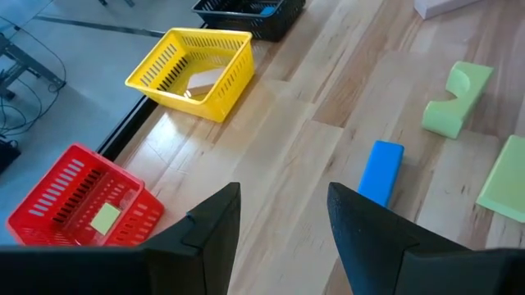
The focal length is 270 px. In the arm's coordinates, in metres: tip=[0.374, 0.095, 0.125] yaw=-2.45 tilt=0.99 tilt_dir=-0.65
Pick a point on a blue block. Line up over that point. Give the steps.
Blue block: at (380, 175)
Going straight down, the gripper lands at: (333, 262)
Gap right in the picture ≈ 0.050 m
Gap up in the picture ≈ 0.062 m
Picture right, in the arm's axes = (cos(yaw), sin(yaw)) = (cos(-2.45), sin(-2.45)) = (-0.770, -0.638)
Picture up, in the arm's axes = (-sin(yaw), cos(yaw)) = (0.638, -0.770)
Move = gap right × picture right + gap up × picture up = 0.050 × (-0.770, -0.638) + 0.062 × (0.638, -0.770) = (0.001, -0.080) m
Goal = tip + move = (0.374, 0.095) + (0.001, -0.080) = (0.375, 0.015) m
Distance to move = √(0.001² + (-0.080)²) = 0.080 m
Lined up before the move (within 0.02 m)? 0.080 ≥ 0.02, so no
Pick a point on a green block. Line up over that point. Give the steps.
Green block: at (502, 196)
Going straight down, the gripper lands at: (333, 262)
Gap right in the picture ≈ 0.127 m
Gap up in the picture ≈ 0.033 m
Picture right, in the arm's axes = (cos(yaw), sin(yaw)) = (cos(-2.45), sin(-2.45)) = (-0.770, -0.638)
Picture up, in the arm's axes = (-sin(yaw), cos(yaw)) = (0.638, -0.770)
Move = gap right × picture right + gap up × picture up = 0.127 × (-0.770, -0.638) + 0.033 × (0.638, -0.770) = (-0.077, -0.106) m
Goal = tip + move = (0.374, 0.095) + (-0.077, -0.106) = (0.297, -0.011) m
Distance to move = √((-0.077)² + (-0.106)²) = 0.131 m
Lined up before the move (within 0.02 m)? 0.131 ≥ 0.02, so no
